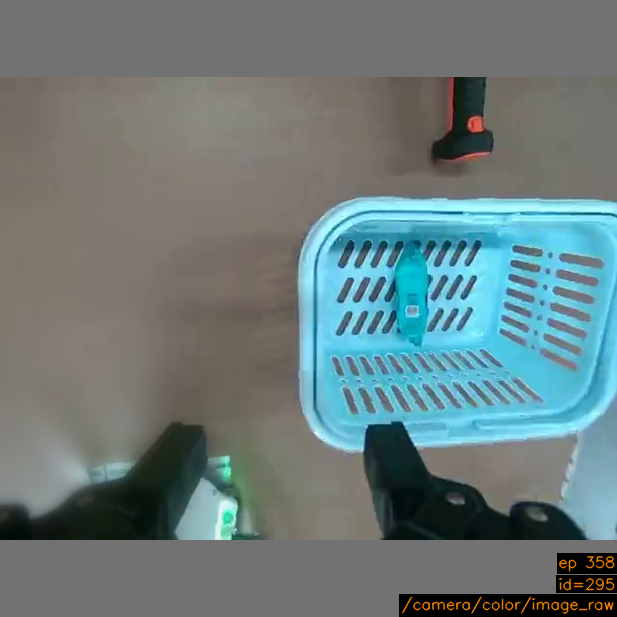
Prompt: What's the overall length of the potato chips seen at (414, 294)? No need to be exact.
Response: 13 cm

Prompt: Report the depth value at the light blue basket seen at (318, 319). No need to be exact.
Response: 32 cm

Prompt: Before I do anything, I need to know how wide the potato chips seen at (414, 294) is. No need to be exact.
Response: 4 cm

